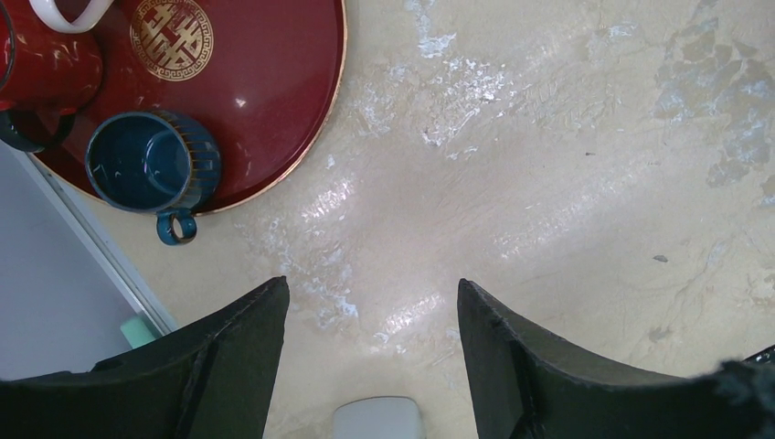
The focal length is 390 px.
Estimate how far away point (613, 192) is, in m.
0.357
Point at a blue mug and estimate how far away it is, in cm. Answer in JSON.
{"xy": [151, 169], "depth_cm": 33.9}
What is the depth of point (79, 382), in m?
0.055
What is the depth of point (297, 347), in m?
0.388
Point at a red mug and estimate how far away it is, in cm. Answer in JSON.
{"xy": [46, 64], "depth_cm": 27.6}
